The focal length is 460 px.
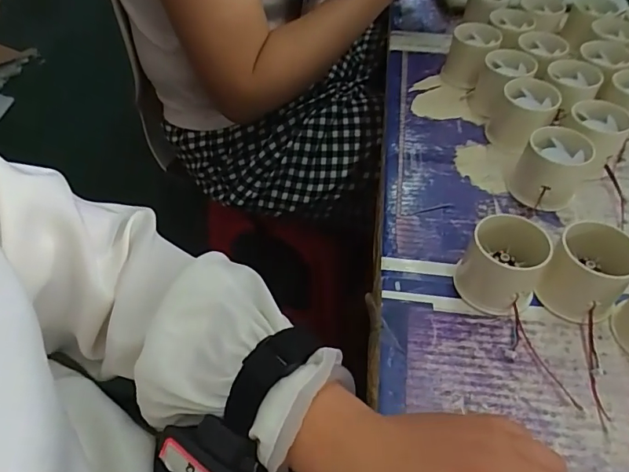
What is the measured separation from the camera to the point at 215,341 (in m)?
0.27

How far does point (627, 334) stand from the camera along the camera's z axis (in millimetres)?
315

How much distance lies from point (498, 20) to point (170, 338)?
0.51 metres

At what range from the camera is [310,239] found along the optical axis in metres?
0.76

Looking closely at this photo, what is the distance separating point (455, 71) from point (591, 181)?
194 mm

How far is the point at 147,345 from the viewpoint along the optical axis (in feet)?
0.89

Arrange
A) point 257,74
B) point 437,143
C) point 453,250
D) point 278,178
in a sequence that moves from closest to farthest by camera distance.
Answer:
point 453,250
point 437,143
point 257,74
point 278,178

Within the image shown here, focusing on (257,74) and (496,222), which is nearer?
(496,222)

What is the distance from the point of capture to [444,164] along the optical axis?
0.44 meters

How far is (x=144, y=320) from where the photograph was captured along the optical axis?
0.28m

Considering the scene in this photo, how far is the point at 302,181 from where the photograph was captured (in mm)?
643

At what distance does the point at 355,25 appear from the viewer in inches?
20.34

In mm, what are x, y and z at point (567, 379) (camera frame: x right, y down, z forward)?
(165, 94, 301)

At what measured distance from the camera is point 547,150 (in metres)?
0.40

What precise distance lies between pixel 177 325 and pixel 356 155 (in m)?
0.42

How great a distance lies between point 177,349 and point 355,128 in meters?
0.45

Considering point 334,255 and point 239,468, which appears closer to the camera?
point 239,468

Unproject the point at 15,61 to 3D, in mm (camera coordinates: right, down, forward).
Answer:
(-1204, -701, 1854)

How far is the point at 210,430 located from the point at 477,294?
0.20 metres

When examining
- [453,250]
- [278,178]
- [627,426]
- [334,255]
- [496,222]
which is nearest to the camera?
[627,426]

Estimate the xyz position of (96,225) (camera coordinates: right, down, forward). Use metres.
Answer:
(-0.137, -0.007, 0.288)

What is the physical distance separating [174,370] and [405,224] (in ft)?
0.71

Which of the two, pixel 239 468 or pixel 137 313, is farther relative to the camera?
pixel 137 313
